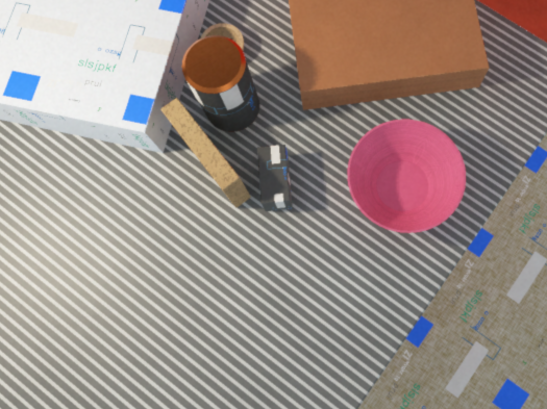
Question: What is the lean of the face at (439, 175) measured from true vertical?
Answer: 37 deg

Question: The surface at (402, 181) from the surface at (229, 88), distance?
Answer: 22.6 cm

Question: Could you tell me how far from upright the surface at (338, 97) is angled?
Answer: 0 deg

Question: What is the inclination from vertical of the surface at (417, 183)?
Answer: 90 deg

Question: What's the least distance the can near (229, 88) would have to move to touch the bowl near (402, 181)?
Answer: 12.9 cm

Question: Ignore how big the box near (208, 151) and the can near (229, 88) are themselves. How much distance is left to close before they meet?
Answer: 1.7 cm

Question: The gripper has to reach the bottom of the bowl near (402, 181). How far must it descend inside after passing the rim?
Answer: 4.7 cm

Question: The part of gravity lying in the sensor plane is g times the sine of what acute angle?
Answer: 15 deg

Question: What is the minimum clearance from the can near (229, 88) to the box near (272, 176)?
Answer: 4.1 cm

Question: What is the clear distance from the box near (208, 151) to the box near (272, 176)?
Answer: 1.5 cm

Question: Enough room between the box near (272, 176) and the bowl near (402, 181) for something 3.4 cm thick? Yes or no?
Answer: yes

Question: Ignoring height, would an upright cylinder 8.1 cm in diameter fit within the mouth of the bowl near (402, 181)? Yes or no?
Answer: yes

